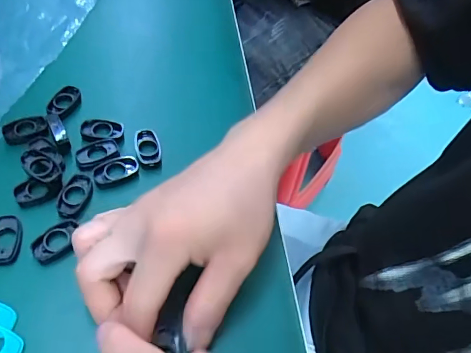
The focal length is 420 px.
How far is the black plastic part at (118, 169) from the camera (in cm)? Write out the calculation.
Opposite edges: (92, 176), (139, 165)
Actual span ≈ 3.4 cm
Span in pixels = √((139 − 92)² + (176 − 165)²) = 48 px
Depth = focal length × actual span / span in pixels = 420 × 3.4 / 48 = 29.8 cm
